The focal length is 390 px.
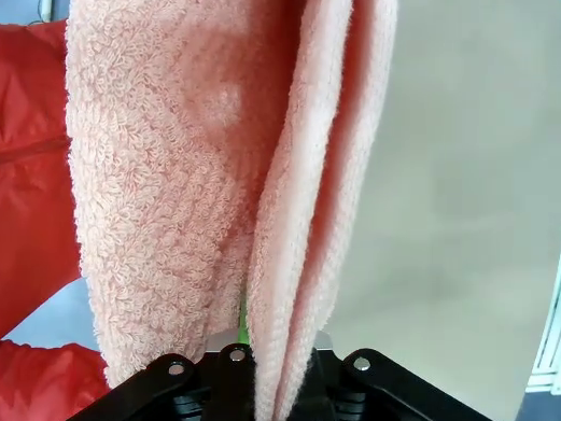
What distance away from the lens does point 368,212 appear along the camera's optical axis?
49.4 centimetres

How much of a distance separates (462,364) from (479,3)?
497 millimetres

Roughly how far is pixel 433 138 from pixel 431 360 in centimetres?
31.5

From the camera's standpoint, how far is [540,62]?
1.290 feet

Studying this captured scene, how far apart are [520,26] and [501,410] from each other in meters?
0.569

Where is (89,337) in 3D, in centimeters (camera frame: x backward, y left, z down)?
(-189.1, 103.9, 70.3)

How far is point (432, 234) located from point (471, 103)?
0.173 metres

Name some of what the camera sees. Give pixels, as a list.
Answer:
- towel (198, 184)

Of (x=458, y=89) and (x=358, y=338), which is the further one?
(x=358, y=338)

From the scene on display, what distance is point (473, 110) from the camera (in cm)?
43.2

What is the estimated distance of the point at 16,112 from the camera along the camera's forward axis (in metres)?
0.338

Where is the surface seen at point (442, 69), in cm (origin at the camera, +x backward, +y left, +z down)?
(-43.1, -19.9, -17.2)

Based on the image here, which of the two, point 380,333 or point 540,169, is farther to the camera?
point 380,333

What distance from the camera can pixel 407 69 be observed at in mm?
442

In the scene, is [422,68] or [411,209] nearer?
[422,68]

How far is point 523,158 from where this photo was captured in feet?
1.401

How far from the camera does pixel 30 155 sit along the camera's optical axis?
36.7 cm

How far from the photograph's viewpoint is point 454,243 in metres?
0.474
